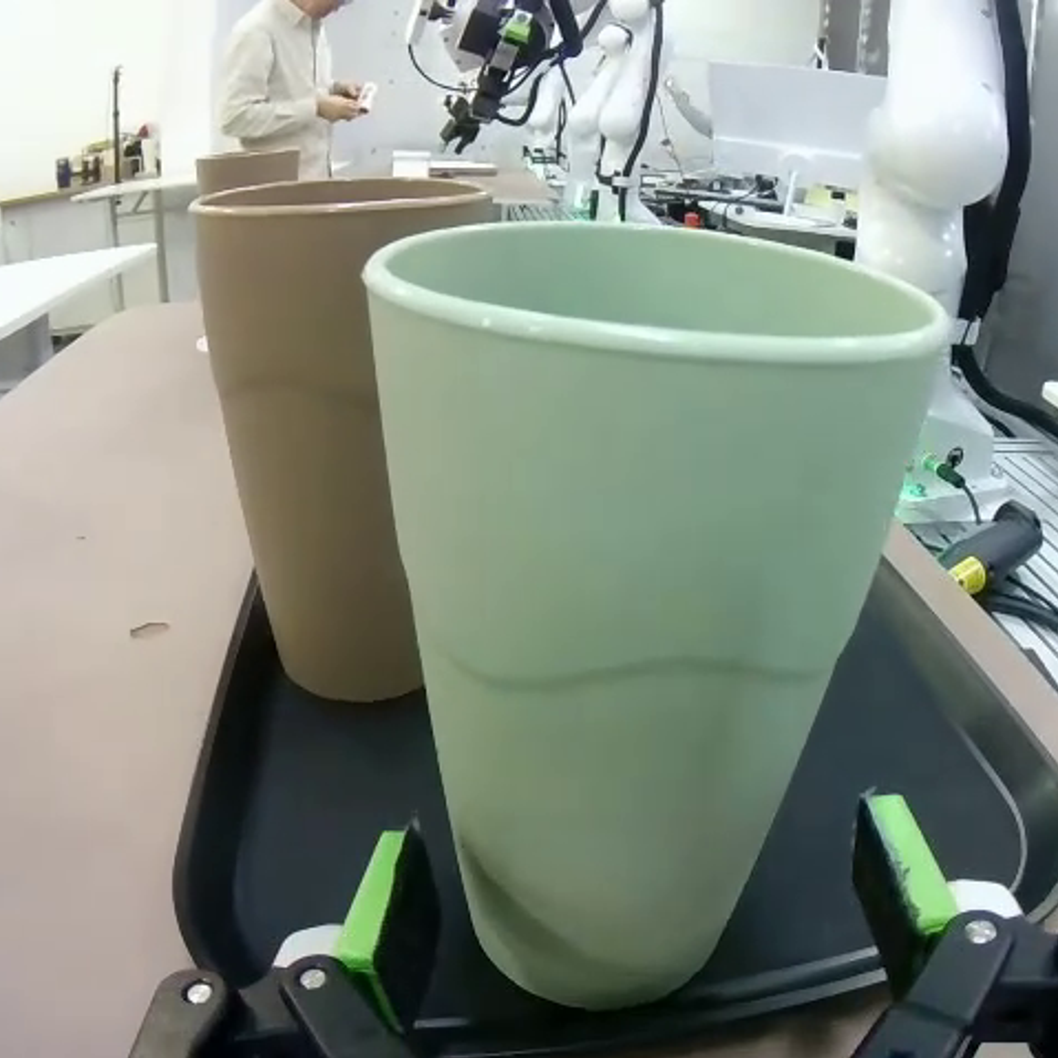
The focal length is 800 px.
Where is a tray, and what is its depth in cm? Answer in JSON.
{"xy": [303, 778], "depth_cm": 22.1}
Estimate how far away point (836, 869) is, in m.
0.21
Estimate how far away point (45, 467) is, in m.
0.39
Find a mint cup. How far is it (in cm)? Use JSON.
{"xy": [652, 429], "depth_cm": 8.2}
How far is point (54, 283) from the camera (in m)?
0.89
